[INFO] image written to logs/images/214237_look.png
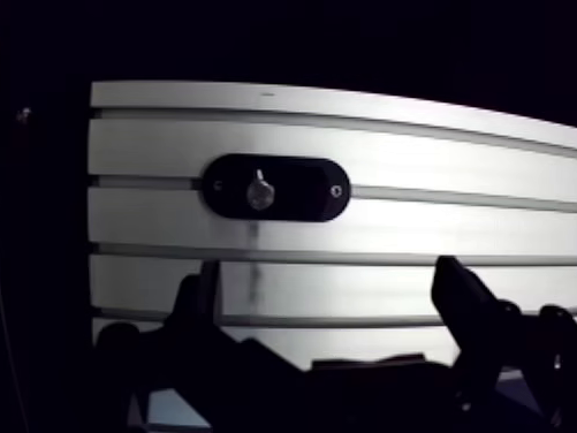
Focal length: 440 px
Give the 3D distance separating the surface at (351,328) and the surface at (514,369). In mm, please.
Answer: Around 177mm
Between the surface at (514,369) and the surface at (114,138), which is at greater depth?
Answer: The surface at (514,369)
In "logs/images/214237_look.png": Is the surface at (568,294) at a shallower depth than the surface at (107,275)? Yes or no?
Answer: No
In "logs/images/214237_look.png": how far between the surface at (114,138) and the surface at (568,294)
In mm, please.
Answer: Around 419mm
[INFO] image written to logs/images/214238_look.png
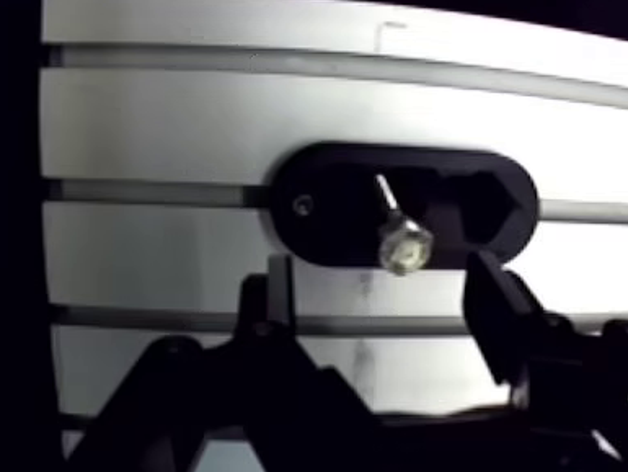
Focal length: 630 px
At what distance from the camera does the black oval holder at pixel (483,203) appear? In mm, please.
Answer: Around 232mm
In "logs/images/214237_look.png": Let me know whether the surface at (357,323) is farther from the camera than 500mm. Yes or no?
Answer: No
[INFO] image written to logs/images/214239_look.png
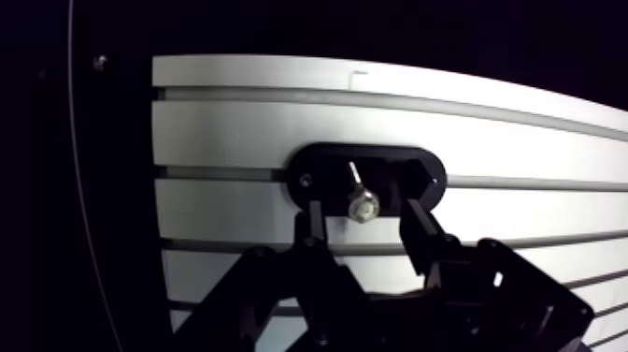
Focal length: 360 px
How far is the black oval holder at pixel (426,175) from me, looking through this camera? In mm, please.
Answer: Around 222mm
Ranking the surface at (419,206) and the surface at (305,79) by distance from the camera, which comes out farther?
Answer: The surface at (305,79)
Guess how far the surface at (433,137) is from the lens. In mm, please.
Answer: Around 225mm
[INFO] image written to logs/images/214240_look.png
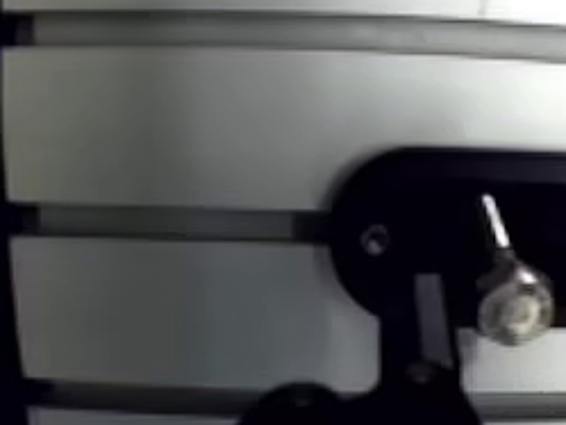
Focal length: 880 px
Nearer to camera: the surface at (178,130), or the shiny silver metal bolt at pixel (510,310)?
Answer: The shiny silver metal bolt at pixel (510,310)
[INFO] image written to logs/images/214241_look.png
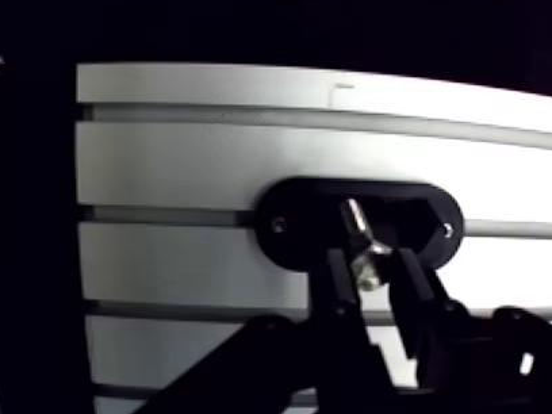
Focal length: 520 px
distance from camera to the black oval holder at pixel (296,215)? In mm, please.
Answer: Around 243mm
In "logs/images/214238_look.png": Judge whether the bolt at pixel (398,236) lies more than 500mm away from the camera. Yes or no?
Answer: No
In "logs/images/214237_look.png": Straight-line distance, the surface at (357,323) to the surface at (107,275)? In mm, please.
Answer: Around 194mm
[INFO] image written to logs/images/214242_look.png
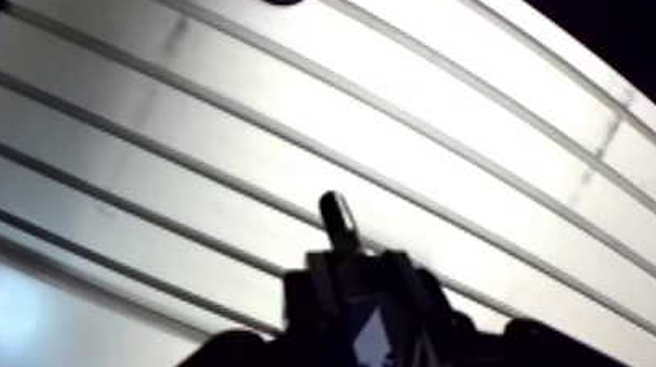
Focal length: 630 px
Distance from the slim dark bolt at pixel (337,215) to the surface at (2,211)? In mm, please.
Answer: Around 335mm
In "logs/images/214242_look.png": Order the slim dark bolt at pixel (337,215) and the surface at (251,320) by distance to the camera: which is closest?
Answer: The slim dark bolt at pixel (337,215)
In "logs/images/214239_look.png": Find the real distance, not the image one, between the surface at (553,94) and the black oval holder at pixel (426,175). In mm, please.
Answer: Around 133mm
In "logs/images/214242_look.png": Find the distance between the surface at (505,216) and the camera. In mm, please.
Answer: Around 494mm
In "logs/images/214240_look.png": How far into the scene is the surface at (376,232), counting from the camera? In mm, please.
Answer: Around 215mm
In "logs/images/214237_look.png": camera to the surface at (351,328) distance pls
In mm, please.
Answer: Around 331mm
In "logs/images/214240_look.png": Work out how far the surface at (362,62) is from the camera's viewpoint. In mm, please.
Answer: Around 215mm
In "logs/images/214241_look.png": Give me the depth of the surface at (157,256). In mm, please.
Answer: Around 251mm
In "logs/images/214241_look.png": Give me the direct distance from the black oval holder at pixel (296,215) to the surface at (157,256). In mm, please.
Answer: Around 71mm
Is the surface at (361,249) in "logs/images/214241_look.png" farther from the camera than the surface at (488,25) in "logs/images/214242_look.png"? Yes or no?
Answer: No
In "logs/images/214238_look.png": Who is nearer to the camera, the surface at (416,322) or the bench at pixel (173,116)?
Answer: The bench at pixel (173,116)
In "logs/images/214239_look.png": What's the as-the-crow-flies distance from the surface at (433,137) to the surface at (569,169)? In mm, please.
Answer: Around 139mm
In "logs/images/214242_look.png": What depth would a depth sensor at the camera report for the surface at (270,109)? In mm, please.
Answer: Around 434mm
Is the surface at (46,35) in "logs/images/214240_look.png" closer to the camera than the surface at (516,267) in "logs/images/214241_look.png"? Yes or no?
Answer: Yes
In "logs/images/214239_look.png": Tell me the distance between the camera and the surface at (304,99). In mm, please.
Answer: Around 221mm
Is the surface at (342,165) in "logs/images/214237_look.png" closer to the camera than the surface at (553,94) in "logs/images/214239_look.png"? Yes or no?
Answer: No
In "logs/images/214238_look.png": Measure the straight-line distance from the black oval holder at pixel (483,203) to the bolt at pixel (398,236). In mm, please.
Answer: Around 62mm
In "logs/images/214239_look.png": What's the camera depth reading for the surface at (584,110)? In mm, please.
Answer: Around 228mm
